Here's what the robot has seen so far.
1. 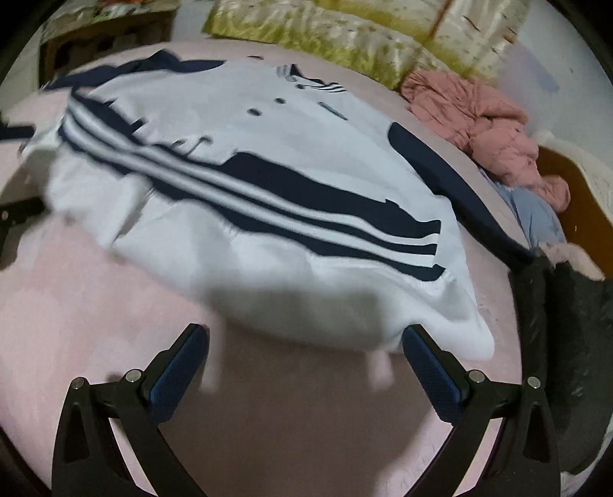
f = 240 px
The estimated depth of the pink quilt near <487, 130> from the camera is 0.580 m.
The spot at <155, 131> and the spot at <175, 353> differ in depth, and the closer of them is the spot at <175, 353>.
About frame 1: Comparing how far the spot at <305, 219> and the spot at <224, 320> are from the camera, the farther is the spot at <305, 219>.
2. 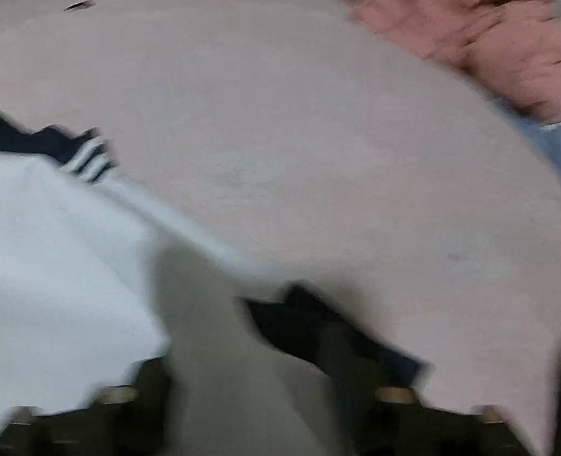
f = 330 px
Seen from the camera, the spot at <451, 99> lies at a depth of 0.498 m.
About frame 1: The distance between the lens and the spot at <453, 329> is 0.124 m.
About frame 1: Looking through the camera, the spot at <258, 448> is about 0.081 m away.
